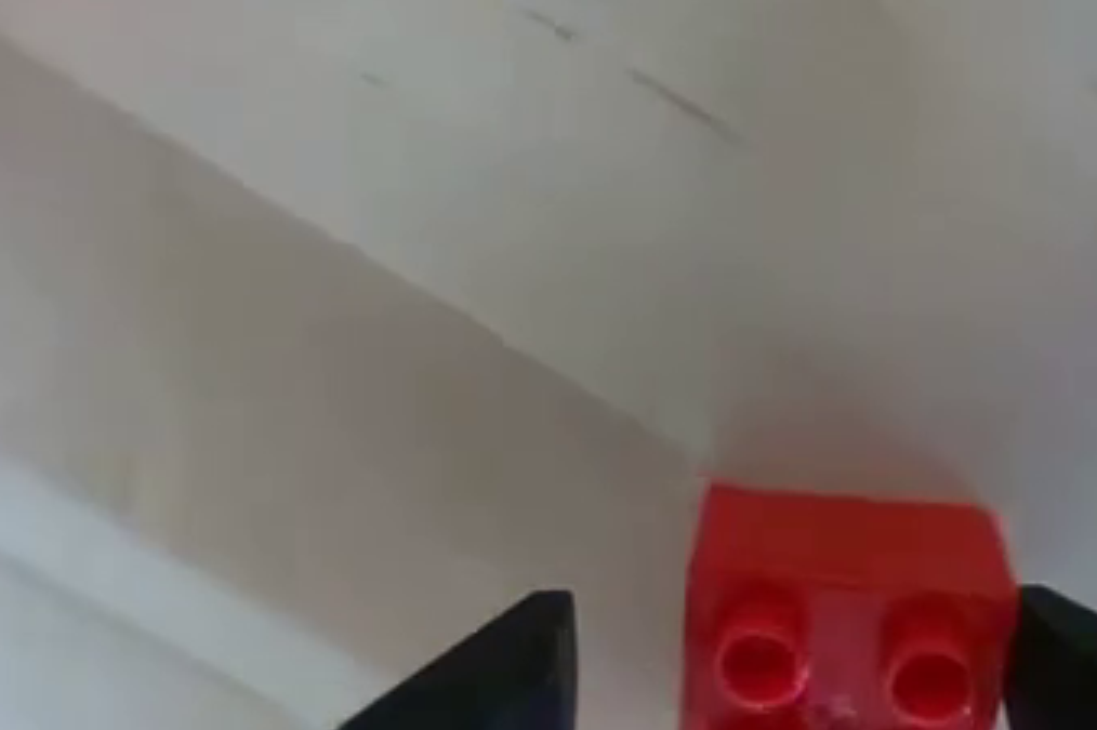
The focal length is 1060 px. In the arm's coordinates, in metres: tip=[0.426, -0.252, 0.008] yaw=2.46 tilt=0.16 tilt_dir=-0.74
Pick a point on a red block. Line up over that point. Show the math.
Red block: at (851, 592)
Where the gripper would land: (810, 637)
Gap right in the image ≈ 0.004 m
Gap up in the image ≈ 0.009 m
Image right, in the arm's axes = (cos(yaw), sin(yaw)) = (cos(2.46), sin(2.46)) = (-0.777, 0.630)
Image up, in the arm's axes = (-sin(yaw), cos(yaw)) = (-0.630, -0.777)
Move = gap right × image right + gap up × image up = 0.004 × (-0.777, 0.630) + 0.009 × (-0.630, -0.777) = (-0.009, -0.004) m
New position = tip + move = (0.426, -0.252) + (-0.009, -0.004) = (0.417, -0.256) m
Distance to move = √((-0.009)² + (-0.004)²) = 0.010 m
Lined up before moving (within 0.02 m)? 0.010 < 0.02, so yes
